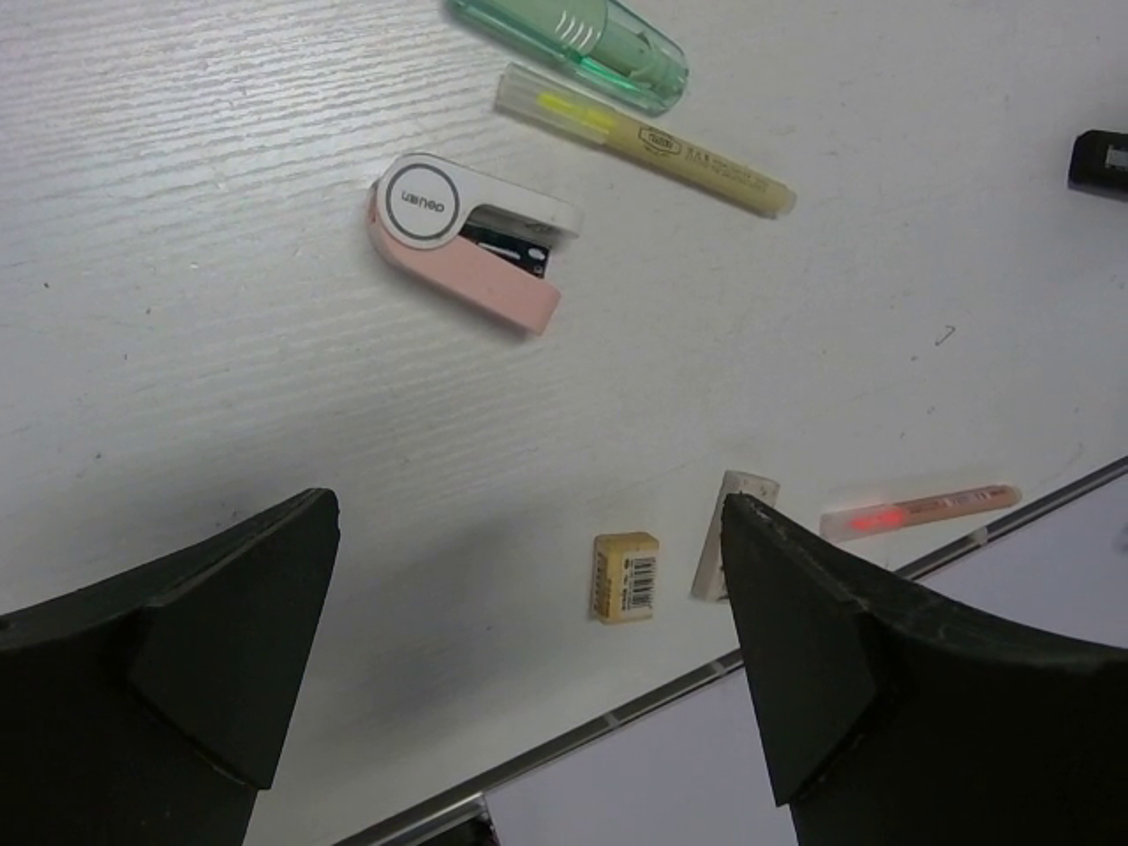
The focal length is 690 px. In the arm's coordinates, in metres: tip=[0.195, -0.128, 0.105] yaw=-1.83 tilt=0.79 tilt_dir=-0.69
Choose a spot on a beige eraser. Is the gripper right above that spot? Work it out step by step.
Beige eraser: pixel (624, 577)
Where the gripper would land: (427, 431)
Error right in the picture ≈ 0.071 m
Error up in the picture ≈ -0.060 m
Picture right, in the arm's axes = (cos(yaw), sin(yaw)) = (cos(-1.83), sin(-1.83)) = (-0.256, -0.967)
Picture up, in the arm's axes = (-sin(yaw), cos(yaw)) = (0.967, -0.256)
Move = error right × picture right + error up × picture up = 0.071 × (-0.256, -0.967) + (-0.060) × (0.967, -0.256) = (-0.076, -0.053) m
New position = tip + move = (0.195, -0.128) + (-0.076, -0.053) = (0.119, -0.181) m
Length of the move = √((-0.076)² + (-0.053)²) = 0.093 m
Lined up (within 0.02 m)? 0.093 ≥ 0.02, so no
